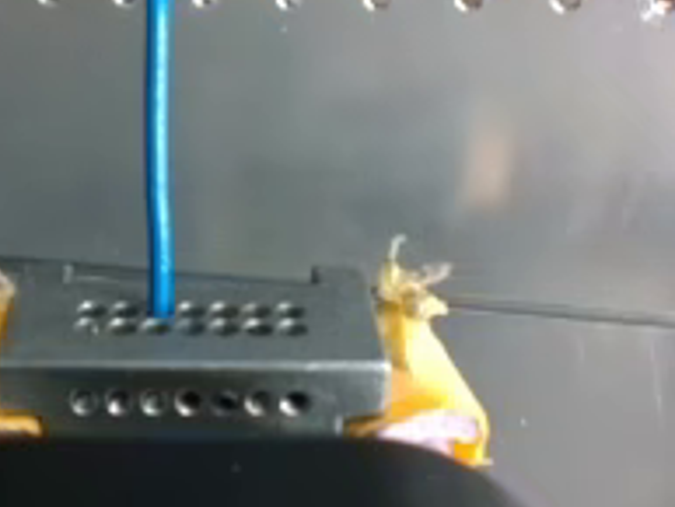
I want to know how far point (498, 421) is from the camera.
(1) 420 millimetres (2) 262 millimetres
(2) 262 millimetres

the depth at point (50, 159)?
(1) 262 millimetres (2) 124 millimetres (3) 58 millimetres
(1) 262 millimetres

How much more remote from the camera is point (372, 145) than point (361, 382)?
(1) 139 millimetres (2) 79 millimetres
(1) 139 millimetres

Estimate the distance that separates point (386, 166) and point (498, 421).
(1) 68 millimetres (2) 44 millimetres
(1) 68 millimetres

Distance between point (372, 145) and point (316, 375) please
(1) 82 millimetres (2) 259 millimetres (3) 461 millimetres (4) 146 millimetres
(4) 146 millimetres

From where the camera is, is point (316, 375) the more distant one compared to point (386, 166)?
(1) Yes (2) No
(2) No

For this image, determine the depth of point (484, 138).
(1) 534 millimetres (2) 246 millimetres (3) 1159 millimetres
(2) 246 millimetres

